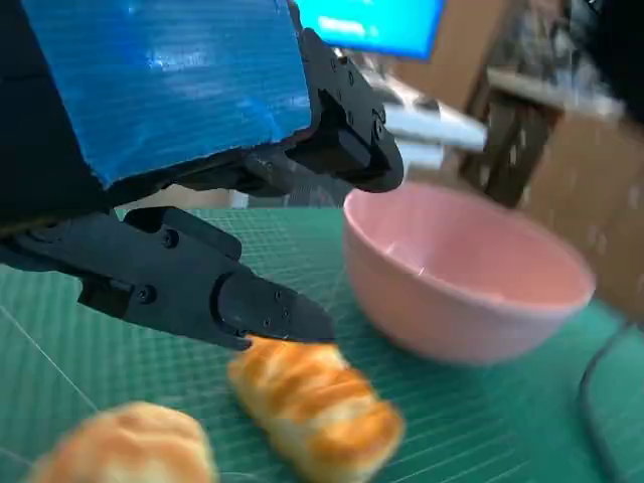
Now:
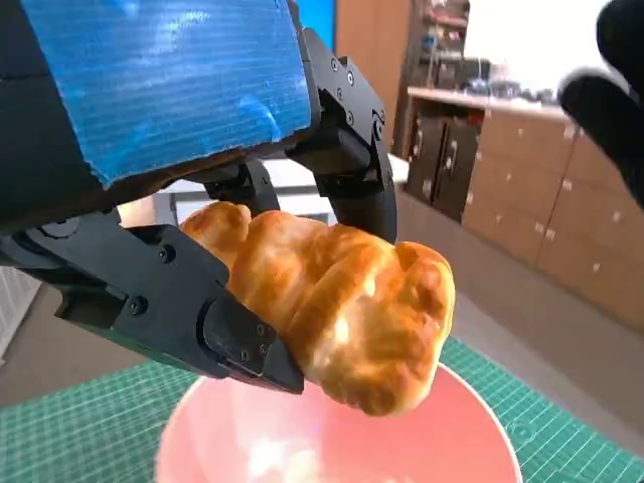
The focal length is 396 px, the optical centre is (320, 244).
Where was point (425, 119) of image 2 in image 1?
[497, 104]
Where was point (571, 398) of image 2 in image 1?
hidden
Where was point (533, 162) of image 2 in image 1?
[602, 165]
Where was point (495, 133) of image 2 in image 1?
[569, 130]
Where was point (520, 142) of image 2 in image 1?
[593, 143]
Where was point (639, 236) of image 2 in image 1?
out of view
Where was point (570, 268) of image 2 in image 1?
[613, 276]
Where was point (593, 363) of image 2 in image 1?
hidden
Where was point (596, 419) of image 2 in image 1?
hidden
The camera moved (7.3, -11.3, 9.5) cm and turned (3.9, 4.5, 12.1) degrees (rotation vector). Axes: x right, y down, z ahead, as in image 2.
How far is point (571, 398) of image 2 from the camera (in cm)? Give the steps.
Same point in image 1: hidden, so can't triangulate
Depth by eye: about 131.9 cm
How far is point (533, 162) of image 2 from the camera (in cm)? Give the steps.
Same point in image 1: (602, 165)
Lens distortion: small
With the camera's turn undone = (602, 165) rotated by (-3.9, -4.5, -12.1) degrees = (536, 145)
Shift in y = 145 - 162 = -17 px
Pixels from centre = 145 - 244 = -99 px
Depth = (focal length * move down - pixels from centre * move ahead) / shift = (396 * (-11.3) - (-99) * 9.5) / (-17) = (-4474.8 - (-940.5)) / (-17) = -3534.3 / (-17) = 207.9 cm
